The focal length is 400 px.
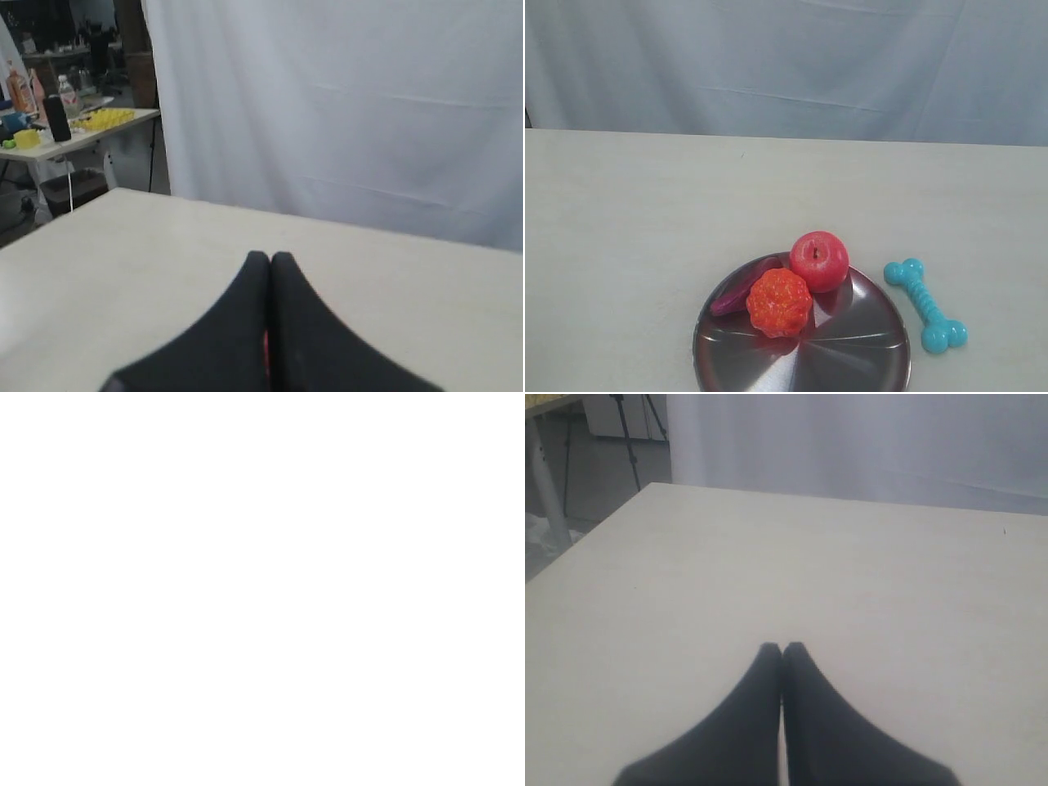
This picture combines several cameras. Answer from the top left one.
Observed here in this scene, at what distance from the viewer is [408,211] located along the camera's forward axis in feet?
3.800

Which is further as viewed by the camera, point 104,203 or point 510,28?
point 104,203

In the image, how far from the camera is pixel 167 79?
4.004ft

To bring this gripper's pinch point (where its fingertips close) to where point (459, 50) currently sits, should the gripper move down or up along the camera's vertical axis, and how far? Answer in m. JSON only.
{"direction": "up", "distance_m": 0.338}

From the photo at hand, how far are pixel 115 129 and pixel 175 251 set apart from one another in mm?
1074

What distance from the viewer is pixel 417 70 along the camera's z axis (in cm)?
100.8

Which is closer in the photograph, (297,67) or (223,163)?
(297,67)

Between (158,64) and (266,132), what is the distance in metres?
0.377

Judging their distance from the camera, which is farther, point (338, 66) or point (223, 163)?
point (223, 163)

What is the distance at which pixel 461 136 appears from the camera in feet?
3.370

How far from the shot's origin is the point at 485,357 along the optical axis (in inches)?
20.52

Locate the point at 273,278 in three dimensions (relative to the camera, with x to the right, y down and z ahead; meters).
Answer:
(0.003, 0.024, 0.098)

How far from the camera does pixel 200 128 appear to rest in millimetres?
1283

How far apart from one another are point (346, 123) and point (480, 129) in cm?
32.8

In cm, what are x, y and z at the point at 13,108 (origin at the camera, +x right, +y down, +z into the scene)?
(-122.8, -35.7, 202.2)

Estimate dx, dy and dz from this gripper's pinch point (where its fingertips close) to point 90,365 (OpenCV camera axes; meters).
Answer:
(-0.242, 0.228, 0.454)

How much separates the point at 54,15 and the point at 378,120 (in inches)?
192.05

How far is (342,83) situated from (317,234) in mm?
467

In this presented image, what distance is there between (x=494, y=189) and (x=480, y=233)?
0.134 metres

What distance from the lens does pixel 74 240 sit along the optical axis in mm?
921

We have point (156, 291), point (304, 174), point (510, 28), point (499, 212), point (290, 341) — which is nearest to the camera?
point (290, 341)

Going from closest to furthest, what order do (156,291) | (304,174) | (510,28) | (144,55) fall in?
(156,291), (510,28), (304,174), (144,55)

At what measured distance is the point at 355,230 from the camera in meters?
0.832

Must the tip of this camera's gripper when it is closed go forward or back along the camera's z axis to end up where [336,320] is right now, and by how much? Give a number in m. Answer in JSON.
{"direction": "back", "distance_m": 0.041}

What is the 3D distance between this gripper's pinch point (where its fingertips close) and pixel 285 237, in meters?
0.719

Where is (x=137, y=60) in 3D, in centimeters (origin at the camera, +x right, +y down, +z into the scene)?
(-95.5, -92.6, 315.0)

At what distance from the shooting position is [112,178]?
1815 millimetres
